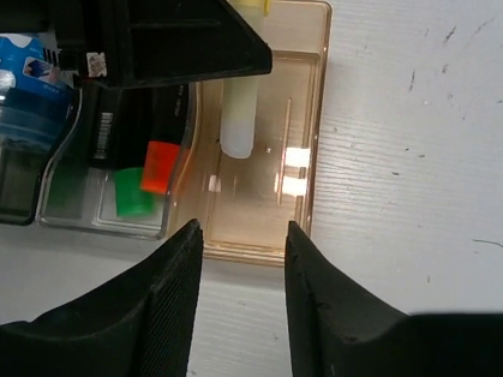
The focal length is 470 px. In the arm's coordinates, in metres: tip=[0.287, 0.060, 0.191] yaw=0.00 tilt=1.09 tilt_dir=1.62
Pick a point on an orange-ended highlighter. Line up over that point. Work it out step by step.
Orange-ended highlighter: at (169, 100)
Spot straight below the gripper: (279, 256)
Offset right in the image ≈ -0.072 m
Offset up in the image ≈ 0.102 m
Image right, in the arm's axes = (cos(yaw), sin(yaw)) = (cos(0.00), sin(0.00)) = (1.000, 0.000)
Image up, in the arm's axes = (-sin(yaw), cos(yaw)) = (0.000, 1.000)
Move = offset right × image right + offset up × image up = -0.072 × (1.000, 0.000) + 0.102 × (0.000, 1.000) = (-0.072, 0.102) m
Target = tip + move = (0.287, 0.060) + (-0.072, 0.102) = (0.215, 0.162) m
Length of the move = √((-0.072)² + 0.102²) = 0.125 m
Lined up already (within 0.02 m)? 0.125 ≥ 0.02, so no
